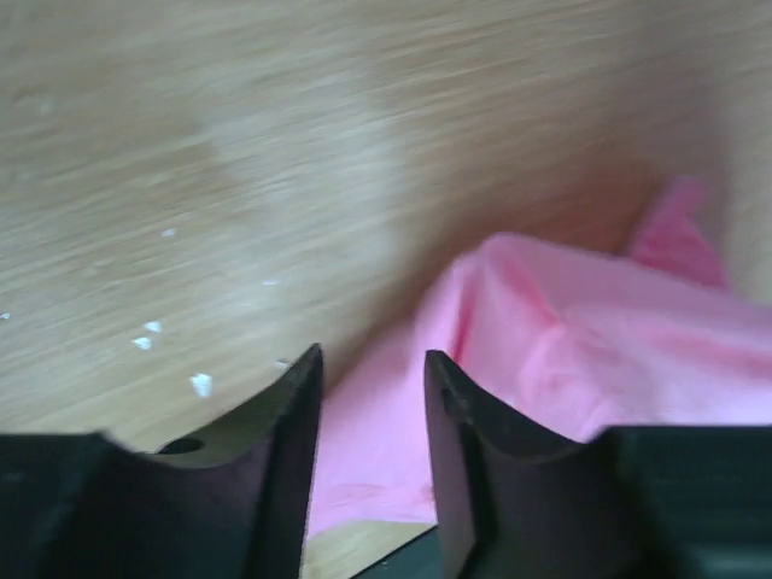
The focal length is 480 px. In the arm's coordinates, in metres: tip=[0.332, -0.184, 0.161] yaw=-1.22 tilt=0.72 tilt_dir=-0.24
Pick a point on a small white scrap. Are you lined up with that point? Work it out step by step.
Small white scrap: at (202, 380)
Going straight down, the gripper lands at: (271, 259)
Error right in the image ~ -0.045 m
Error up in the image ~ -0.068 m
Image right, in the arm's axes = (cos(yaw), sin(yaw)) = (cos(-1.22), sin(-1.22)) = (0.344, -0.939)
Image up, in the arm's axes = (-sin(yaw), cos(yaw)) = (0.939, 0.344)
Move = error right * image right + error up * image up = -0.045 * (0.344, -0.939) + (-0.068) * (0.939, 0.344) = (-0.079, 0.019) m
Goal = tip + move = (0.332, -0.184) + (-0.079, 0.019) = (0.253, -0.165) m
Distance to move = sqrt((-0.079)**2 + 0.019**2) = 0.081 m
Lined up (within 0.02 m)? 0.081 >= 0.02, so no
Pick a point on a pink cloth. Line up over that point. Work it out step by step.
Pink cloth: at (588, 340)
Going straight down, the gripper lands at: (271, 259)
Error right in the image ~ 0.162 m
Error up in the image ~ -0.047 m
Image right, in the arm's axes = (cos(yaw), sin(yaw)) = (cos(-1.22), sin(-1.22)) = (0.344, -0.939)
Image up, in the arm's axes = (-sin(yaw), cos(yaw)) = (0.939, 0.344)
Move = error right * image right + error up * image up = 0.162 * (0.344, -0.939) + (-0.047) * (0.939, 0.344) = (0.012, -0.168) m
Goal = tip + move = (0.332, -0.184) + (0.012, -0.168) = (0.344, -0.352) m
Distance to move = sqrt(0.012**2 + (-0.168)**2) = 0.168 m
Already lined up (within 0.02 m)? 0.168 >= 0.02, so no
